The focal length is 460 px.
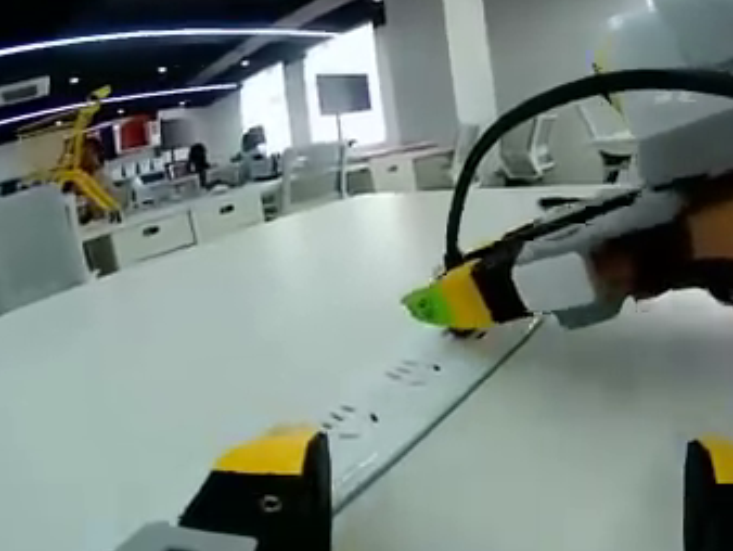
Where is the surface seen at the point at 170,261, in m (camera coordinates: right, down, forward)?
(-0.294, -0.012, 0.637)

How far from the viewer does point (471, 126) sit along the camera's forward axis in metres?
3.070

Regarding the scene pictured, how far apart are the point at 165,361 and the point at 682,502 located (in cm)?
29.7

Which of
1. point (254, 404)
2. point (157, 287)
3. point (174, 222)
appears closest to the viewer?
point (254, 404)

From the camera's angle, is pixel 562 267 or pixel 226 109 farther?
pixel 226 109

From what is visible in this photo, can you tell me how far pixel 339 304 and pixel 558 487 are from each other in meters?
0.232

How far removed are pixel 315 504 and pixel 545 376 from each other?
0.134m

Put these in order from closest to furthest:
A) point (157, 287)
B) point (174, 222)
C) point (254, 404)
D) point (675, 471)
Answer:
point (675, 471) → point (254, 404) → point (157, 287) → point (174, 222)

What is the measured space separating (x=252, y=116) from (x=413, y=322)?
254.76 inches

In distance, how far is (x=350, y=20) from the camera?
520.6cm

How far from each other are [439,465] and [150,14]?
16.688 ft

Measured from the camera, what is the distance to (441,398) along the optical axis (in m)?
0.196

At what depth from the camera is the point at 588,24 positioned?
12.180 feet

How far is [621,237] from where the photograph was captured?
5.84 inches

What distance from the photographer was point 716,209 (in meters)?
0.124

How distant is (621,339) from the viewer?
20.2 centimetres

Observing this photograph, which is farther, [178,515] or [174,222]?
[174,222]

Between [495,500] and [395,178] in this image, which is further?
[395,178]

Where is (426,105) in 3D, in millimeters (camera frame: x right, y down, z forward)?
(494, -1516, 3892)

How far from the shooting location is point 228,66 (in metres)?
5.732

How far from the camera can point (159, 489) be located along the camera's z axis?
16.3cm

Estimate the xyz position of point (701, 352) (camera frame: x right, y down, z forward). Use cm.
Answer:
(14.9, 4.1, 16.8)

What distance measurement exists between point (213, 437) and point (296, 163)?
7.361 ft
